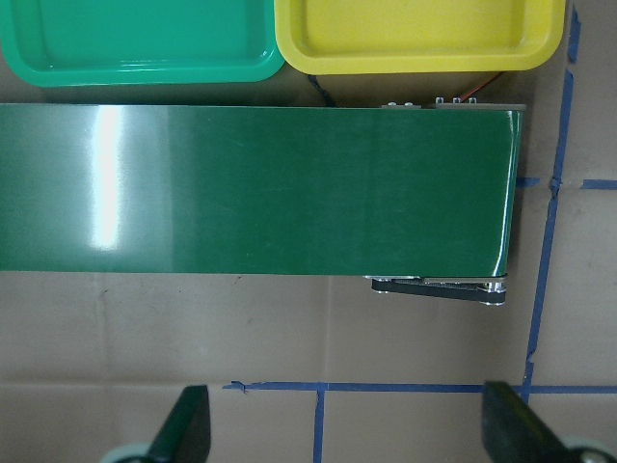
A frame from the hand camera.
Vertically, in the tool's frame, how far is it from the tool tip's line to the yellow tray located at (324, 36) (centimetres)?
In gripper coordinates, the vertical delta from the gripper's pointing axis to the yellow tray located at (324, 36) is 22.0 cm up.
